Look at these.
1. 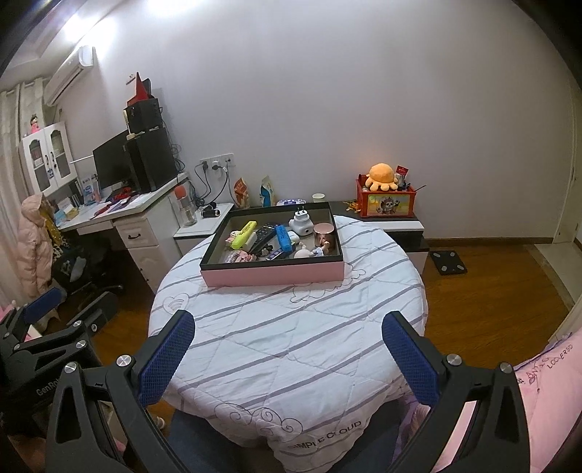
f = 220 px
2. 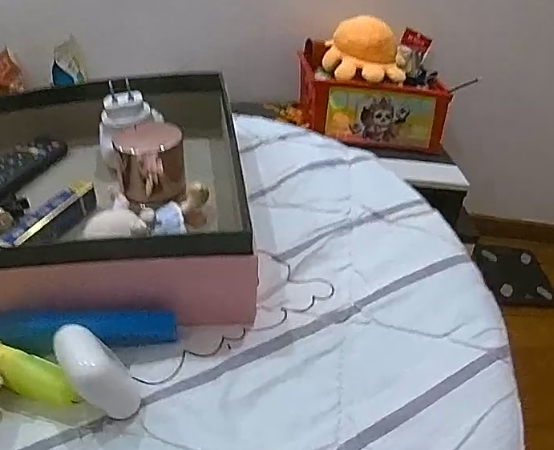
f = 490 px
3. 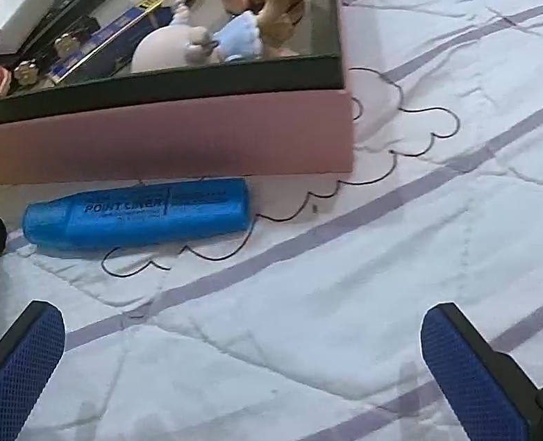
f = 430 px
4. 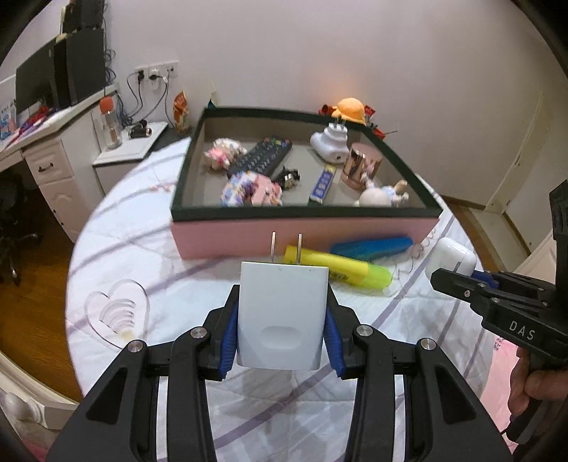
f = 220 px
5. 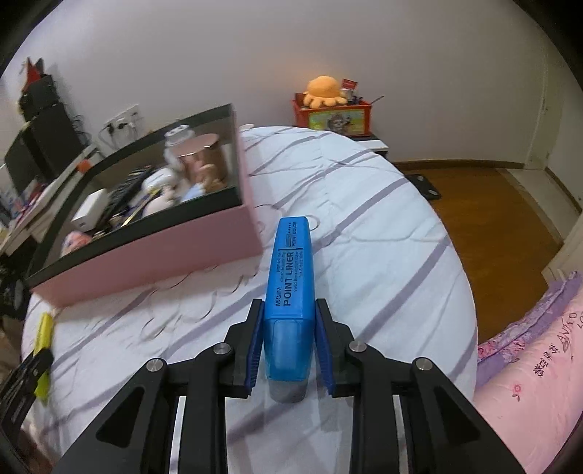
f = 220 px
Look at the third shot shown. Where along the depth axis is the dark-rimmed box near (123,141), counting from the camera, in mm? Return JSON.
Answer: {"result_mm": 160}
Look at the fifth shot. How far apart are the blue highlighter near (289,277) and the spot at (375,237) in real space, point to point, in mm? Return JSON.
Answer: {"result_mm": 78}
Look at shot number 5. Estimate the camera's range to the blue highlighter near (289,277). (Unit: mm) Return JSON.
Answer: {"result_mm": 118}
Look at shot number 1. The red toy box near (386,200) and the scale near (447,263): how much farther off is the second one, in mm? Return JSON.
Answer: {"result_mm": 196}
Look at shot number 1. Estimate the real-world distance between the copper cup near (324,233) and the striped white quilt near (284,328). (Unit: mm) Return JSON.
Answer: {"result_mm": 218}
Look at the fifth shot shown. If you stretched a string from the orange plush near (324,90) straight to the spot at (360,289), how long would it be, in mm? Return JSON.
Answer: {"result_mm": 956}
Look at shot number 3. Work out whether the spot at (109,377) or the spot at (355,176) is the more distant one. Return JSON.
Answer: {"result": "spot at (355,176)"}
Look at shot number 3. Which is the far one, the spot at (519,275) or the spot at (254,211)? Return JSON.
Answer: {"result": "spot at (254,211)"}
